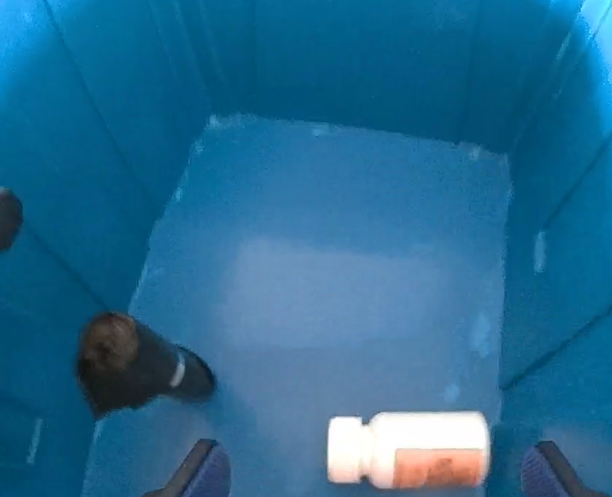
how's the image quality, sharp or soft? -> It's a bit soft and grainy, with the white surfaces blown out.
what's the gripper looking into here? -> a blue plastic bin
Could you estimate how much farther the spot at (x=372, y=13) is from the camera than the orange label at (x=408, y=458)? (in centimeters) Number only. -> 7.5
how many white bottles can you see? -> just one
